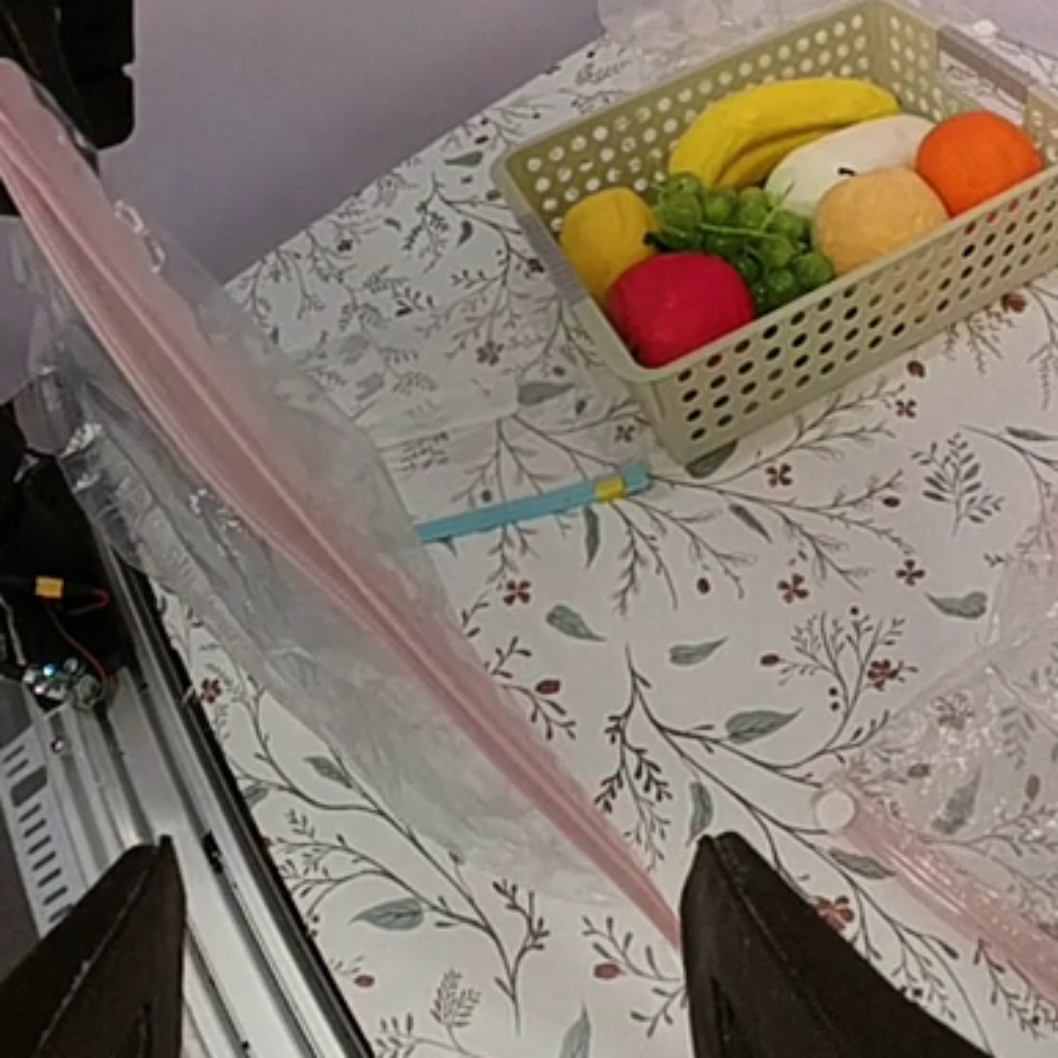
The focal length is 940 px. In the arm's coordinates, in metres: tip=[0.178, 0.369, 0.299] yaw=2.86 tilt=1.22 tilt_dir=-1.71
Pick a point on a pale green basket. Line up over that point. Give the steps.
Pale green basket: pixel (706, 398)
Where the gripper would land: (714, 1023)
Error right in the image ≈ 0.048 m
Error up in the image ≈ 0.262 m
Image right, in the arm's axes = (cos(yaw), sin(yaw)) = (cos(2.86), sin(2.86)) = (-0.961, 0.278)
Image up, in the arm's axes = (-sin(yaw), cos(yaw)) = (-0.278, -0.961)
Move = error right × image right + error up × image up = 0.048 × (-0.961, 0.278) + 0.262 × (-0.278, -0.961) = (-0.119, -0.238) m
New position = tip + move = (0.178, 0.369) + (-0.119, -0.238) = (0.059, 0.131) m
Length of the move = √((-0.119)² + (-0.238)²) = 0.266 m
Lined up to begin with (within 0.02 m)? 0.266 ≥ 0.02, so no
